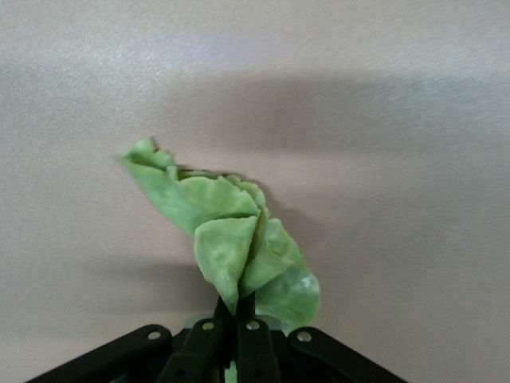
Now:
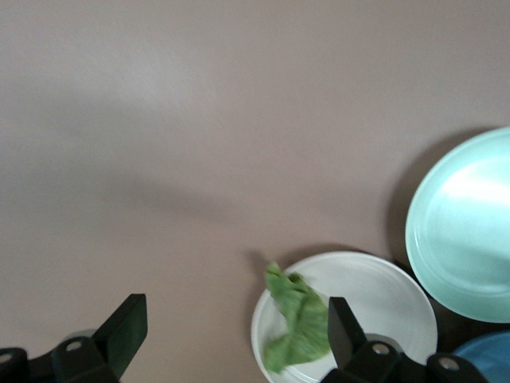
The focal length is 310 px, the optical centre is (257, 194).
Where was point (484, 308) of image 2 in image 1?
out of view
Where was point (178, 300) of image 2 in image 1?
out of view
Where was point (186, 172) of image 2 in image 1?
[479, 214]
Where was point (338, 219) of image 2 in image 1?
out of view
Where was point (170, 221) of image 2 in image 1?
[442, 313]
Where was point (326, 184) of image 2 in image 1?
out of view
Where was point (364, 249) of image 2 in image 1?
out of view
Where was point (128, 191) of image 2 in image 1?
[350, 281]
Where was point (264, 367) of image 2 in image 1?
out of view
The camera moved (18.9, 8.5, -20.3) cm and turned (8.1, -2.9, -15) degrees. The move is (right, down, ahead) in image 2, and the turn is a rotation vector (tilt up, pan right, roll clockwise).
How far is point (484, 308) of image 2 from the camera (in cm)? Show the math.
Same point in image 1: out of view, so can't triangulate
Estimated depth ≈ 31.9 cm
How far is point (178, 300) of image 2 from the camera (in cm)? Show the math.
Same point in image 1: out of view, so can't triangulate
Estimated depth ≈ 37.3 cm
